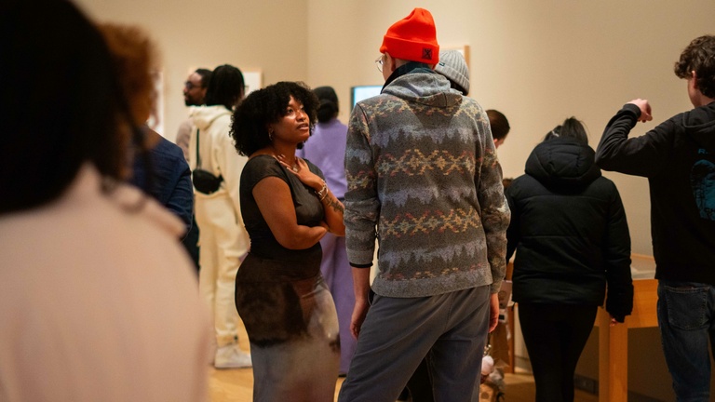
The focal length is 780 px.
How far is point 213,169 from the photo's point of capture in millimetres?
4887

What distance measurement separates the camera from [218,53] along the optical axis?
8031 millimetres

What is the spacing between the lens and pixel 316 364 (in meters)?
2.63

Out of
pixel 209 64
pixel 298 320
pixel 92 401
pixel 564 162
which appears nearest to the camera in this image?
pixel 92 401

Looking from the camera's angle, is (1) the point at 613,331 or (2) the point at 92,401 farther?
(1) the point at 613,331

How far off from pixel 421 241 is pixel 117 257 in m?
1.41

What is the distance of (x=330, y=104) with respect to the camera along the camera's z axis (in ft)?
15.0

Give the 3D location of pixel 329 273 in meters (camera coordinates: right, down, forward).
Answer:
(-0.16, 0.41, 4.50)

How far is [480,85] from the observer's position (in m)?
5.44

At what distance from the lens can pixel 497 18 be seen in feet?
17.4

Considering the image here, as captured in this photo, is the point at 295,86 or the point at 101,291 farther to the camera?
the point at 295,86

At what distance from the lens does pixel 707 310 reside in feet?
8.87

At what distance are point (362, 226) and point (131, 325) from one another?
146 cm

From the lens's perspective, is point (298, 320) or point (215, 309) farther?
point (215, 309)

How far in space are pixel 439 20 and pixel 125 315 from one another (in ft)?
17.6

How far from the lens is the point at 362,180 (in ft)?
7.24

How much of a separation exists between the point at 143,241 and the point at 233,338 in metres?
4.34

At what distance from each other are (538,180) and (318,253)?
105 centimetres

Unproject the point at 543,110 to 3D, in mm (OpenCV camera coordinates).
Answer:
(1155, -564, 4859)

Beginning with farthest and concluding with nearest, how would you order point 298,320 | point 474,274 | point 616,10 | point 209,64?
point 209,64, point 616,10, point 298,320, point 474,274

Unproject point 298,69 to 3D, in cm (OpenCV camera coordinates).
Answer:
(-63, -141, 835)

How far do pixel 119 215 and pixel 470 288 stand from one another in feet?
4.95

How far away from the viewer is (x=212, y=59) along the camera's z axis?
26.3 feet
